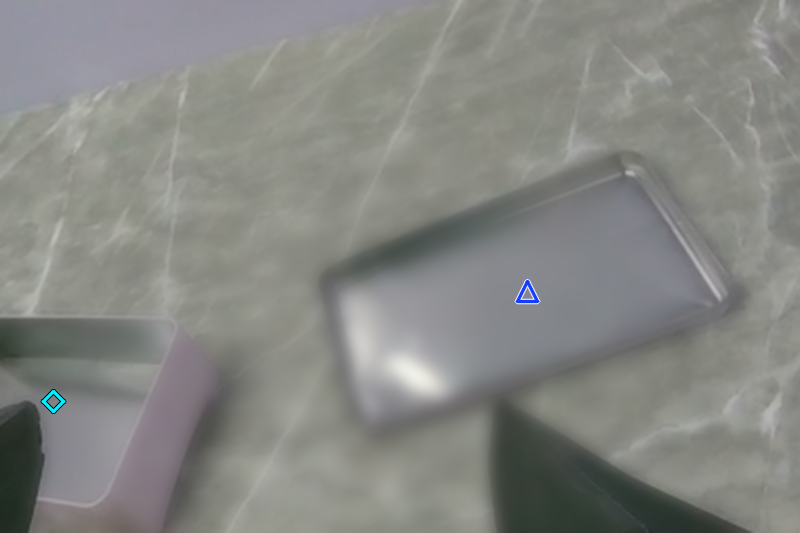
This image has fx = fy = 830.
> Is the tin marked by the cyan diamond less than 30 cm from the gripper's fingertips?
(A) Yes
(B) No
(B)
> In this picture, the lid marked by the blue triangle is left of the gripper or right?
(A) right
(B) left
(A)
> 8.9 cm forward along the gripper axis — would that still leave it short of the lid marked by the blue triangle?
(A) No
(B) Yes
(B)
